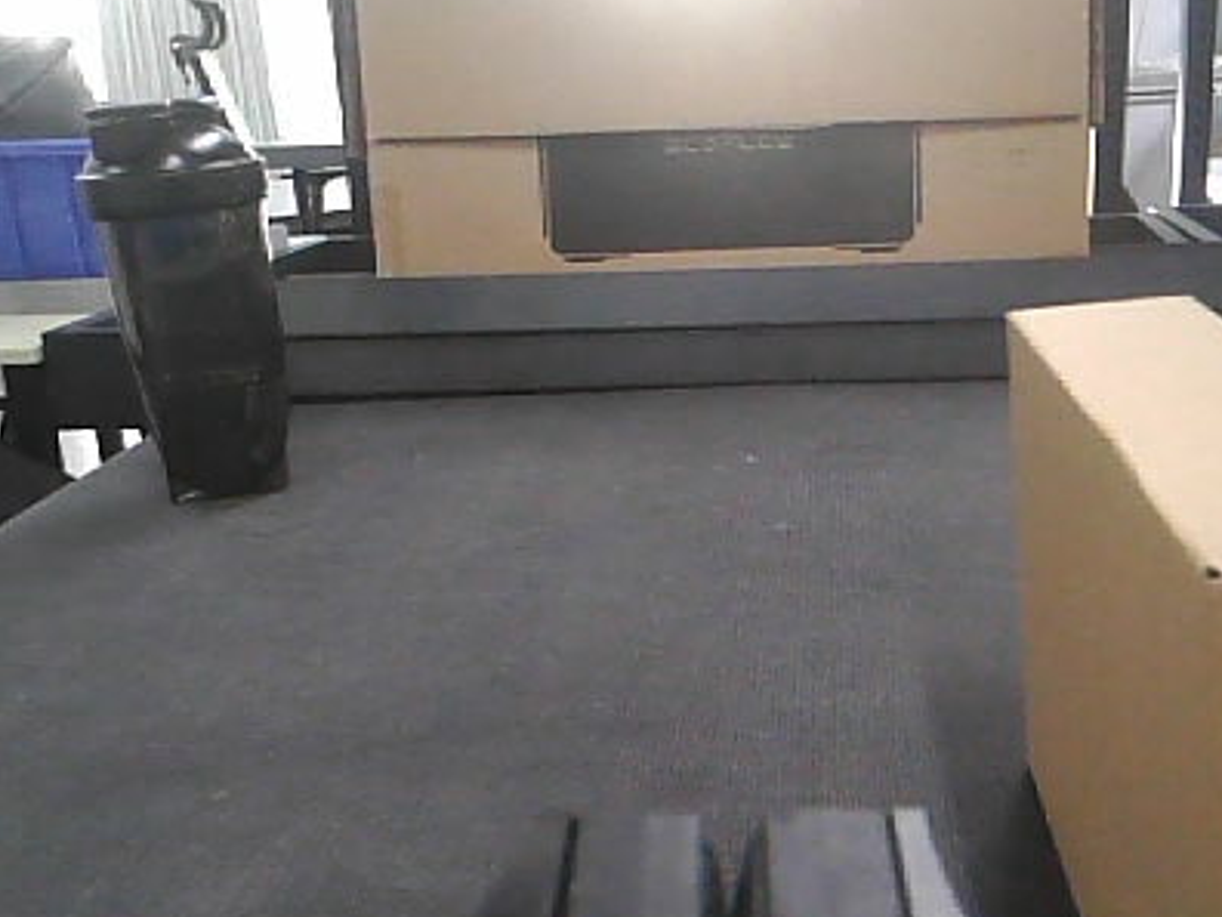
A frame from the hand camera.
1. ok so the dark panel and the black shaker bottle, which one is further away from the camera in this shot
The dark panel
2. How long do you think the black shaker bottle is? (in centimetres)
~20.2cm
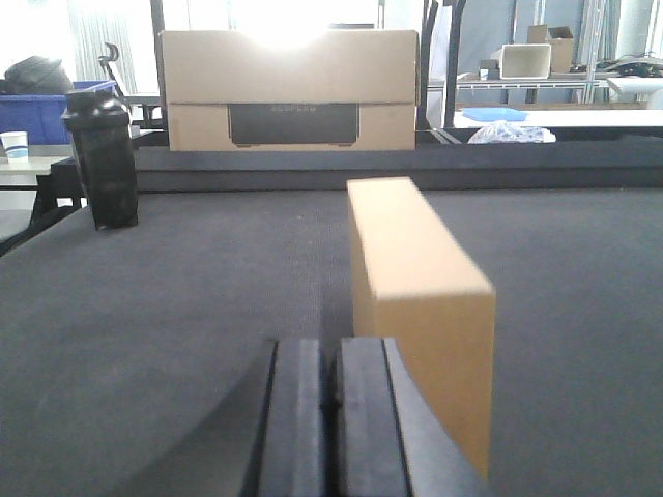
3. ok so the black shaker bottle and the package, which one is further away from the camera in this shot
The black shaker bottle
